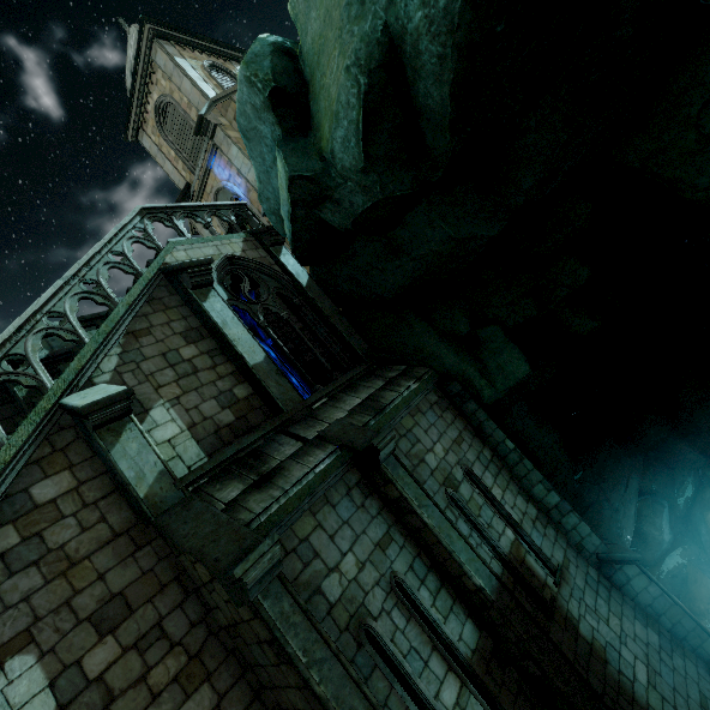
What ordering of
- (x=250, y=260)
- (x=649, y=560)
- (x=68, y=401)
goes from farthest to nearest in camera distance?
1. (x=649, y=560)
2. (x=250, y=260)
3. (x=68, y=401)

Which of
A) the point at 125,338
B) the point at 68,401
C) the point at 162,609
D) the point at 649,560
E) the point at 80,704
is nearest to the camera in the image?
the point at 80,704

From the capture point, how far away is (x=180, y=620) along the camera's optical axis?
5.42m

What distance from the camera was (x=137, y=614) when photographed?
520cm

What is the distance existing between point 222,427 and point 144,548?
95.2 inches

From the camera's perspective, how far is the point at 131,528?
5.74 metres

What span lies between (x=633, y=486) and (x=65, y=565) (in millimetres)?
16936

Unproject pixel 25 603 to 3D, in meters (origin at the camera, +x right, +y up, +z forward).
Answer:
(-4.15, -3.14, 4.69)

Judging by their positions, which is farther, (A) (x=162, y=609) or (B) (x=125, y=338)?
(B) (x=125, y=338)

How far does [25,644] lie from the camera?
449cm

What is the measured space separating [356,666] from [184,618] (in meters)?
2.57

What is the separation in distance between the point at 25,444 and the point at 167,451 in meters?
1.97

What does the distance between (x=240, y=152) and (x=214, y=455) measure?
13.4m

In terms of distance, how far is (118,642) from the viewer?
16.2 feet

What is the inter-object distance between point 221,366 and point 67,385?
2793 millimetres

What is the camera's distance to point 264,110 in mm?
6603

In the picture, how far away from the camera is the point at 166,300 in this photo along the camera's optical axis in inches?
338

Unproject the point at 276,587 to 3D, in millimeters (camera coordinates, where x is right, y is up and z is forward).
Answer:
(-1027, -3018, 4923)

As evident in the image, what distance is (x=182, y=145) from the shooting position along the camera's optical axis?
18.7 meters

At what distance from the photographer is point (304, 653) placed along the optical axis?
183 inches

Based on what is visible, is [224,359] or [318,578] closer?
[318,578]

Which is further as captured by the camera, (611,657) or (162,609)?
(611,657)

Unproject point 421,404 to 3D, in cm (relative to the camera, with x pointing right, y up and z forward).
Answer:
(165, -126, 966)
